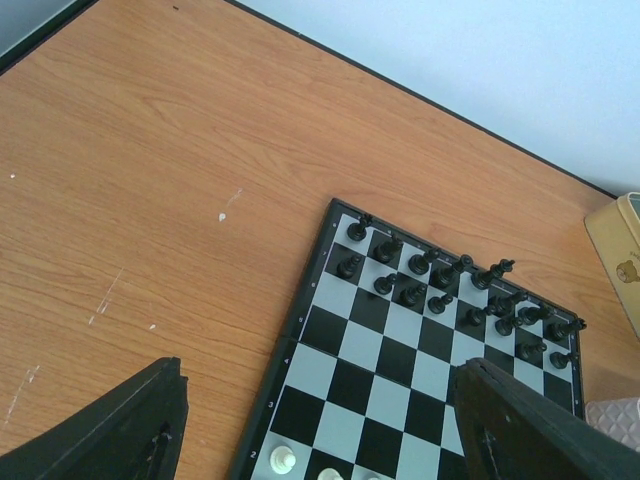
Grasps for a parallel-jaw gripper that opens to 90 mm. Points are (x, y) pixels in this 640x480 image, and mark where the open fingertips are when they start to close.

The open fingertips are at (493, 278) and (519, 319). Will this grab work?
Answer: No

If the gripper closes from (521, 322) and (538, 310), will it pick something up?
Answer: Yes

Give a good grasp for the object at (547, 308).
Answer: [[525, 339], [534, 295]]

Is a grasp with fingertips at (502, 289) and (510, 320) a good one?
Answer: Yes

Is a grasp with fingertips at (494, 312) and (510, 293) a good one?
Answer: Yes

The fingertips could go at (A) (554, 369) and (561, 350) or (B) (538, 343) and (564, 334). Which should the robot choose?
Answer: A

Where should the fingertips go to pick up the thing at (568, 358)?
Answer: [[553, 372], [563, 350]]

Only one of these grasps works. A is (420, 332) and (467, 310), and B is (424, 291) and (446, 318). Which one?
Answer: B

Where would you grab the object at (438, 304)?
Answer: [[421, 309], [452, 304]]

